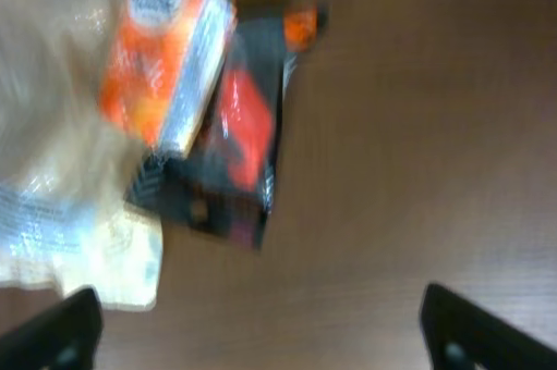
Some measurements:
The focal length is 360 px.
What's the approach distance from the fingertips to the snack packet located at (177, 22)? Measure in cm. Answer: Around 10.0 cm forward.
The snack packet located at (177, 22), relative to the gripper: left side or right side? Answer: I'm going with left.
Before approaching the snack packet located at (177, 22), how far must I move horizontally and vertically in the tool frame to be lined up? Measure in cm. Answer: It's 3.8 cm left and 6.6 cm up in the gripper's frame.
